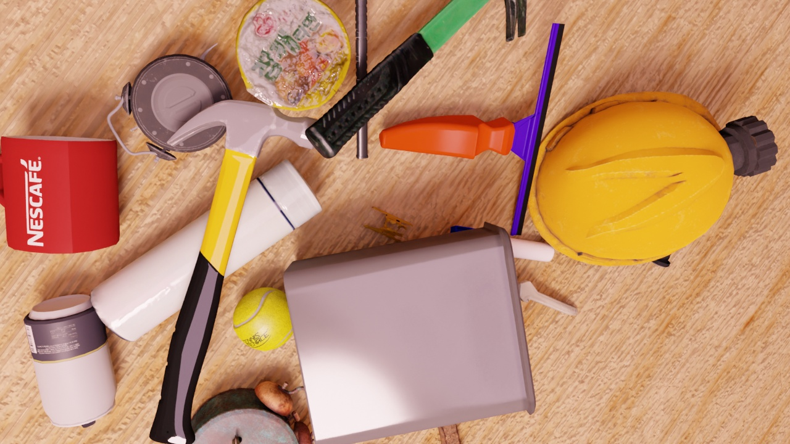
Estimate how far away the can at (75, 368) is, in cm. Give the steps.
Edge pixels: (60, 296), (88, 426)
Real size across the line of sight ≈ 12.9 cm
Size in pixels = √((88 - 60)² + (426 - 296)²) = 133 px
Focal length ≈ 570 px
Depth = focal length × real size / size in pixels = 570 × 12.9 / 133 = 55.3 cm
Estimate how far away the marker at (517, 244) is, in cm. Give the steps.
Edge pixels: (450, 231), (554, 253)
Real size across the line of sight ≈ 12.9 cm
Size in pixels = √((554 - 450)² + (253 - 231)²) = 106 px
Depth = focal length × real size / size in pixels = 570 × 12.9 / 106 = 69.4 cm
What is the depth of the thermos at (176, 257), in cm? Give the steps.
Edge pixels: (101, 321), (305, 181)
Real size across the line of sight ≈ 24.8 cm
Size in pixels = √((305 - 101)² + (321 - 181)²) = 247 px
Depth = focal length × real size / size in pixels = 570 × 24.8 / 247 = 57.2 cm
